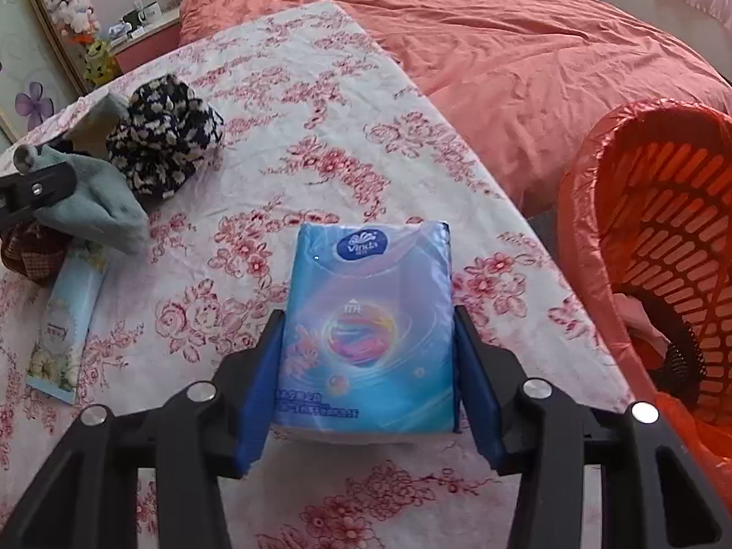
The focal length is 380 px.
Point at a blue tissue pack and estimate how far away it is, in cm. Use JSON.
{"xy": [367, 369], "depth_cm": 10.0}
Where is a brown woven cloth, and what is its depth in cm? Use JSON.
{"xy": [44, 260], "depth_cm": 15.6}
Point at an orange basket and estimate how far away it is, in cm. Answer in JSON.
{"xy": [680, 207], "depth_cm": 26.5}
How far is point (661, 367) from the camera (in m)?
0.291
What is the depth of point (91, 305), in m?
0.152
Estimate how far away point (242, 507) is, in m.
0.098
